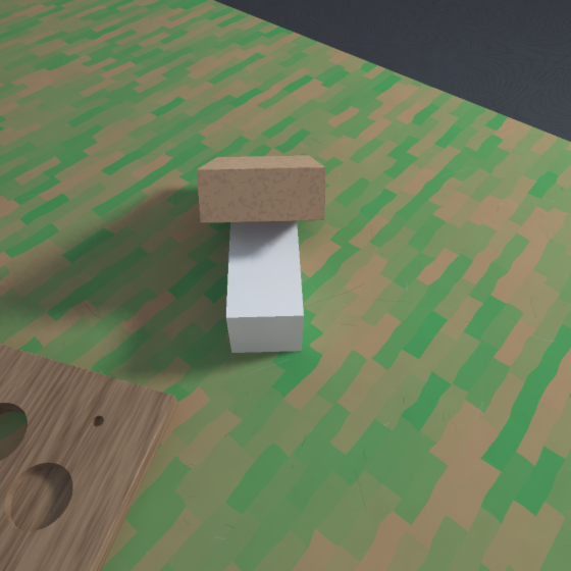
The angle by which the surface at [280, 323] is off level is 90°.
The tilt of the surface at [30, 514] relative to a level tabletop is 0°.
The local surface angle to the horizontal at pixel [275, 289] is 0°.
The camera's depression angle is 52°.
